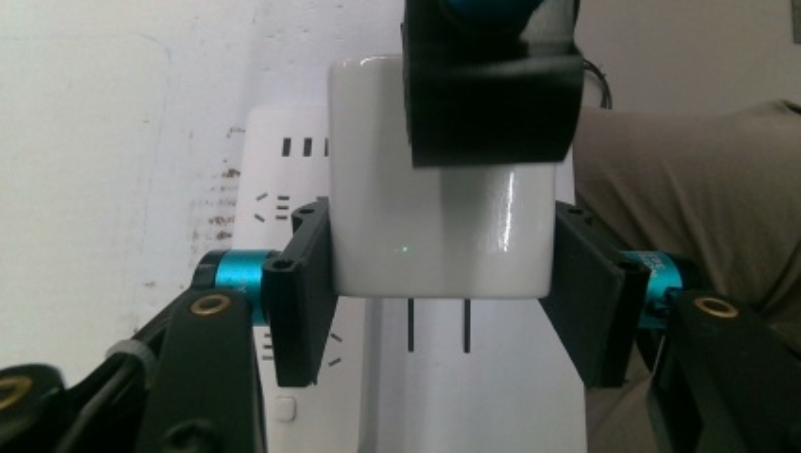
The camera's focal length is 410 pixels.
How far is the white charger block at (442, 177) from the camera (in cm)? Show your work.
True size ≈ 5.0 cm
Edge pixels: (331, 177), (554, 177)
Size in the image = 554 − 331 = 223 px
Depth = focal length × true size ÷ size in the image = 410 × 5.0 ÷ 223 = 9.2 cm
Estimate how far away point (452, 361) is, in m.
0.257
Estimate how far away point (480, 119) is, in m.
0.081
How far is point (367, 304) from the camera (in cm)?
24.6
